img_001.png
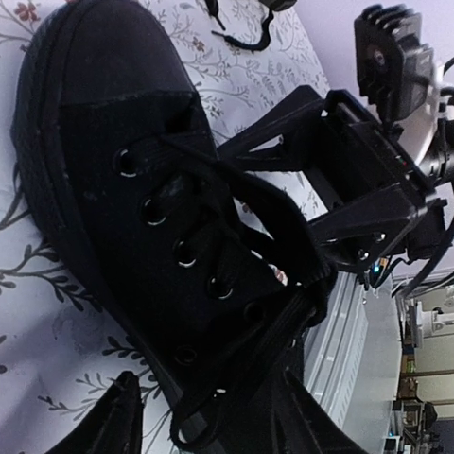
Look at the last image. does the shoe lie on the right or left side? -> left
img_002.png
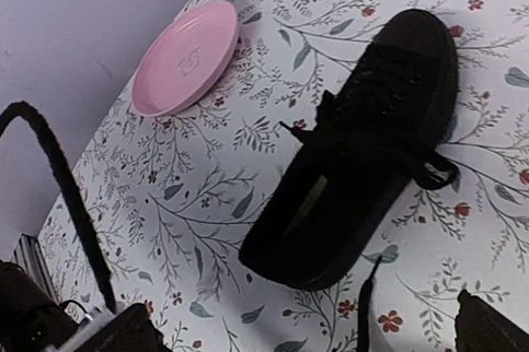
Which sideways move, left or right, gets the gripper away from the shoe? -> left
